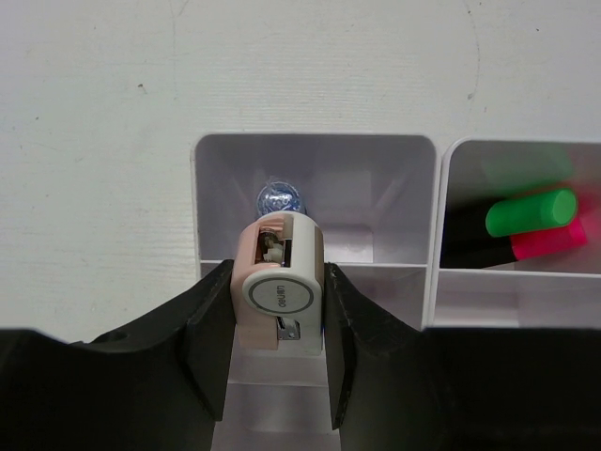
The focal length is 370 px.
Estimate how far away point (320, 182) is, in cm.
17.5
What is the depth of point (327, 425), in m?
0.241
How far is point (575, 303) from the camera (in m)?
0.195
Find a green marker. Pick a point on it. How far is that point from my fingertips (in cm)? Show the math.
Where the fingertips would meet: at (280, 270), depth ≈ 14.9 cm
Green marker: at (546, 210), depth ≈ 16.5 cm
Ahead = object depth − fingertip depth = 16.5 − 14.9 = 1.6 cm
Right of the fingertips ≈ 12.0 cm
Down from the fingertips ≈ -2.5 cm
Straight-line distance = √(ahead² + right² + down²) = √(1.6² + 12.0² + (-2.5)²) = 12.4 cm
